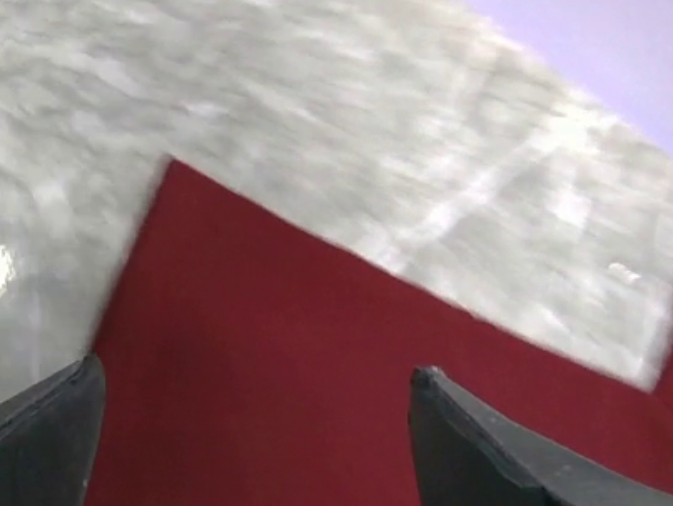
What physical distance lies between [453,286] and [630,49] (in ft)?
0.53

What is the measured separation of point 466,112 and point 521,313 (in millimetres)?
122

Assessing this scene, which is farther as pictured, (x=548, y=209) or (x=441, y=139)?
(x=548, y=209)

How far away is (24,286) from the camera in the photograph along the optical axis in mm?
250

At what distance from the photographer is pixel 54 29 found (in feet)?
0.85

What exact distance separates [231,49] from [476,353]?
21.0 centimetres

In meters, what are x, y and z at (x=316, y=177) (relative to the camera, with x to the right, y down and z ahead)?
(-0.010, -0.036, 0.323)

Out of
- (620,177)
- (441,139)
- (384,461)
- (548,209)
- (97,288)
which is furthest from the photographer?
(620,177)

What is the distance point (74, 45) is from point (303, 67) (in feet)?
0.35

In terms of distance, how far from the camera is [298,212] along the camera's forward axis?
1.041 ft

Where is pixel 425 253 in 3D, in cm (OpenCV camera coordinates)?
(4.7, 0.1, 35.8)

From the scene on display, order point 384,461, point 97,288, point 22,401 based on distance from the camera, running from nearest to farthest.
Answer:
point 22,401 < point 97,288 < point 384,461

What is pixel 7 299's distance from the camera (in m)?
0.25

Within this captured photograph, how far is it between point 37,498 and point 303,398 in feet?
0.71

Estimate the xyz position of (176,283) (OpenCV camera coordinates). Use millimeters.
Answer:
(-71, 13, 283)

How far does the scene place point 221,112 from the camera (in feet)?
0.97

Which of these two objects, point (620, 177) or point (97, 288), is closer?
point (97, 288)

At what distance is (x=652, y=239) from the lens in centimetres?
46.3

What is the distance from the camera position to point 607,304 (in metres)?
0.44

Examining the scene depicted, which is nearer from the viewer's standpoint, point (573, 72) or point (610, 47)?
point (610, 47)

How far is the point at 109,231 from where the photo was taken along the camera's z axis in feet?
0.88

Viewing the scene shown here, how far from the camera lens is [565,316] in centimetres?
41.7

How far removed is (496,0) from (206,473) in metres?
0.29
